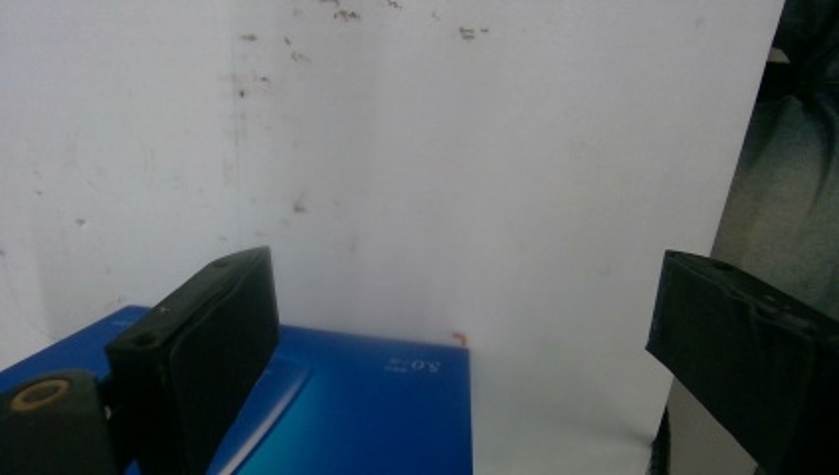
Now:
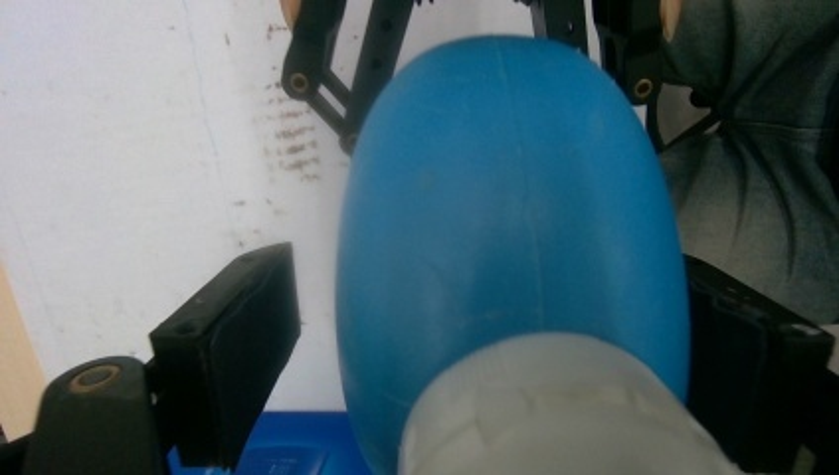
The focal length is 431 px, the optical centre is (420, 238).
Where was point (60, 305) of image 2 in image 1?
out of view
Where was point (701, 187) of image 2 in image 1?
[776, 147]
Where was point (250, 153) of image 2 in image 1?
out of view
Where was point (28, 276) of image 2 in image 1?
out of view
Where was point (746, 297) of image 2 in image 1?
on the gripper
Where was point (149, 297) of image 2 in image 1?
[116, 152]
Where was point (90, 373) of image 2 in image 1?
on the gripper
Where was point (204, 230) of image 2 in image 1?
[201, 71]
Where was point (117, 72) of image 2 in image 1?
out of view
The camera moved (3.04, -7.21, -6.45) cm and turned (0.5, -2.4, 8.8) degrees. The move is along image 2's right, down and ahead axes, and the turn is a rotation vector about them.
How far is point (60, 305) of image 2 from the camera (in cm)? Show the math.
Match in image 1: out of view, so can't triangulate
Depth ~ 35.8 cm
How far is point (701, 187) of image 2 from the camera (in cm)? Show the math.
Match in image 1: (776, 147)
Lens distortion: small
Without the rotation = (776, 147) rotated by (-0.5, 2.4, -8.8) degrees = (788, 91)
Shift in y = 91 - 187 = -96 px
Pixels from centre = 91 - 238 = -147 px
Depth = (focal length * move down - pixels from centre * move ahead) / shift = (431 * (-7.21) - (-147) * (-6.45)) / (-96) = (-3107.51 - 948.15) / (-96) = -4055.66 / (-96) = 42.2 cm
